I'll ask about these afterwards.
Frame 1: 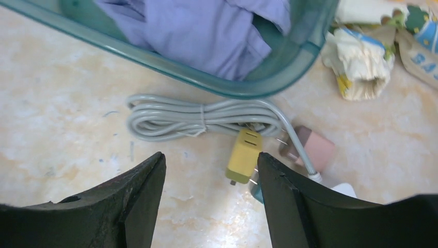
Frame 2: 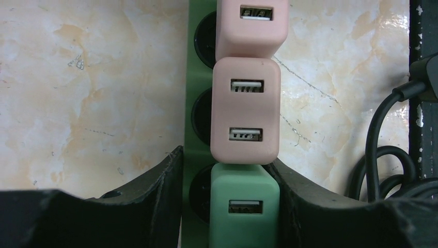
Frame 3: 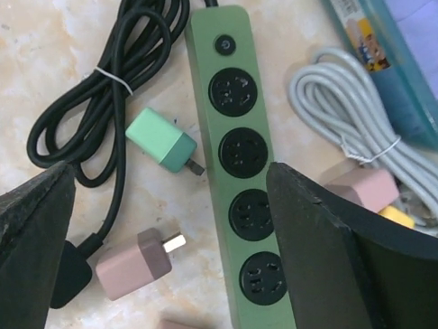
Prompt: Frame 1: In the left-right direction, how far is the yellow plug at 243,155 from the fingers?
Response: 1 in to the right

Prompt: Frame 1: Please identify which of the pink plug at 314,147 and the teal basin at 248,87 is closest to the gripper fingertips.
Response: The teal basin

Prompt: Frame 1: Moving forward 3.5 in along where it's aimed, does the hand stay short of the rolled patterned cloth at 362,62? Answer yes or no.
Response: Yes

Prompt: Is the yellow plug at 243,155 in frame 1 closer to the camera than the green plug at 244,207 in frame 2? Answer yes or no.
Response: No

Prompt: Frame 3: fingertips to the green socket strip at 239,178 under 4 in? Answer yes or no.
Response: No

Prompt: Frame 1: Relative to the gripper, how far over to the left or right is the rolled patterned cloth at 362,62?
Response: 6 in to the right

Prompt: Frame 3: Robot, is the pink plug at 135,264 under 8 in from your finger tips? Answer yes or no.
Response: Yes

